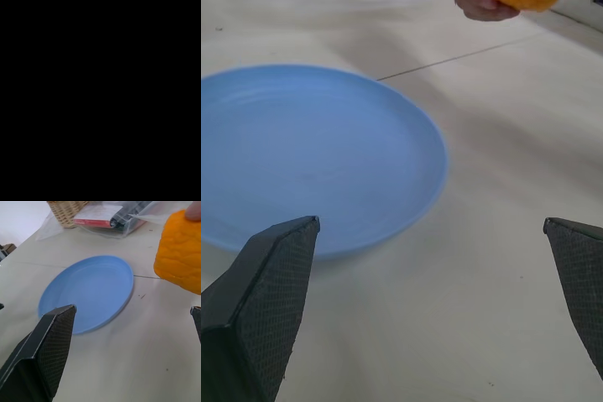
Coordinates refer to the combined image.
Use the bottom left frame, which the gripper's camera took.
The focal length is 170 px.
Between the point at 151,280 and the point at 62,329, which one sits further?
the point at 151,280

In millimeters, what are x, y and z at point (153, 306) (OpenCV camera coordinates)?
(83, 8, 254)

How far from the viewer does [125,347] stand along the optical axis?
0.231m

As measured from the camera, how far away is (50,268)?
47.8 centimetres

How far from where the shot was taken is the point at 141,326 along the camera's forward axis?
241mm

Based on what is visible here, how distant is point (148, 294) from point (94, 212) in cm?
34.7

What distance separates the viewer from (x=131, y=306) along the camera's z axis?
0.270 metres

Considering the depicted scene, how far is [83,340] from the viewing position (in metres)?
0.265

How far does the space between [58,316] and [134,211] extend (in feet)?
1.510

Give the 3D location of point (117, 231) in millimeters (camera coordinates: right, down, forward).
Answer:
(46, -193, 451)

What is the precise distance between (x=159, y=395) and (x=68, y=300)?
9.26 inches

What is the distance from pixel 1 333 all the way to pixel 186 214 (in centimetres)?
39.0

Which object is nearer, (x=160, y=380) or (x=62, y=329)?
(x=62, y=329)

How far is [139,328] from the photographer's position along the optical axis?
0.240 m

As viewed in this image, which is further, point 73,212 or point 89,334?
point 73,212

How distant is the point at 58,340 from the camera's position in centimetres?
7.5

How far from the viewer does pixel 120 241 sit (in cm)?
41.3
